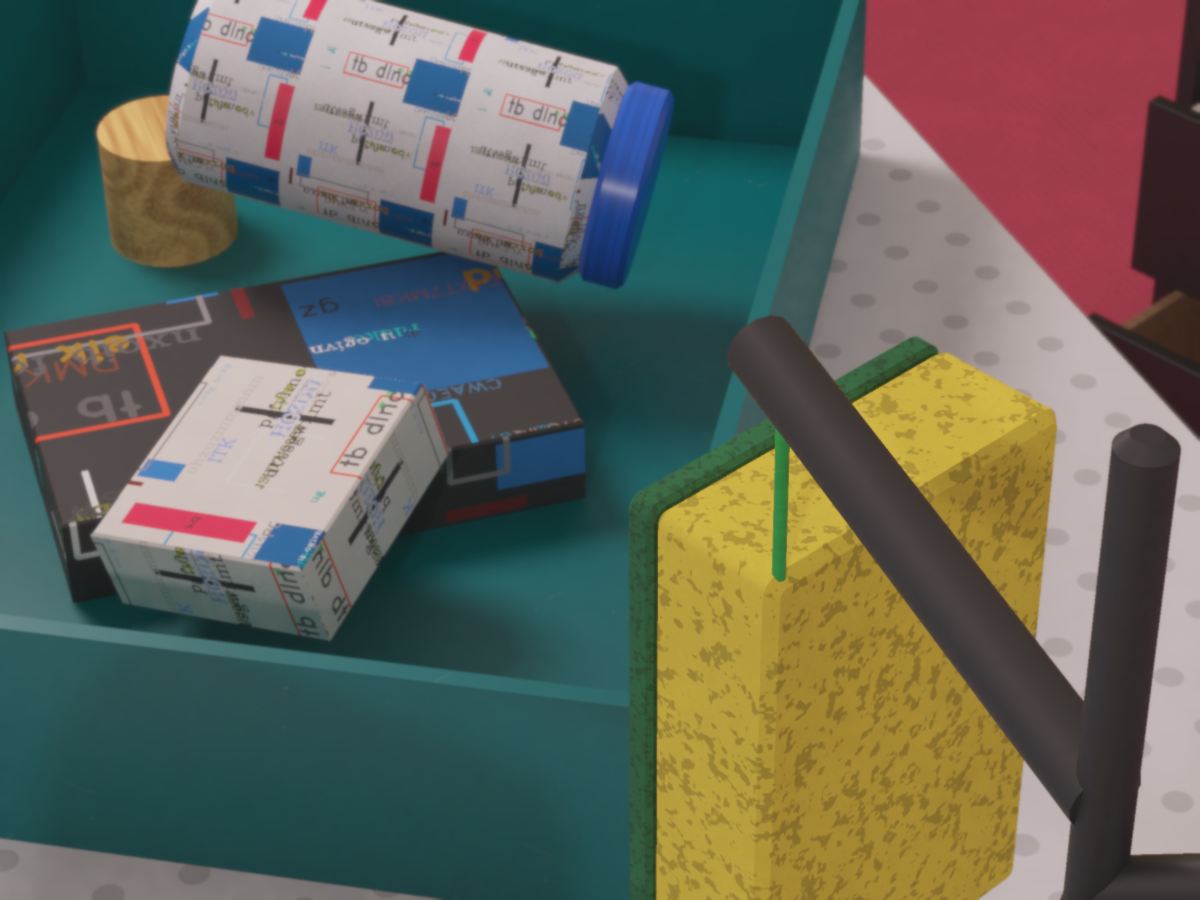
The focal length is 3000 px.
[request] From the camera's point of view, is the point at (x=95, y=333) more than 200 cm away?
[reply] no
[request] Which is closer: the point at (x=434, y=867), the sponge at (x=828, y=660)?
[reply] the sponge at (x=828, y=660)
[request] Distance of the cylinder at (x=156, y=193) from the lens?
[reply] ~101.4 cm
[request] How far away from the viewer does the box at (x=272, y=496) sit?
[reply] ~83.3 cm
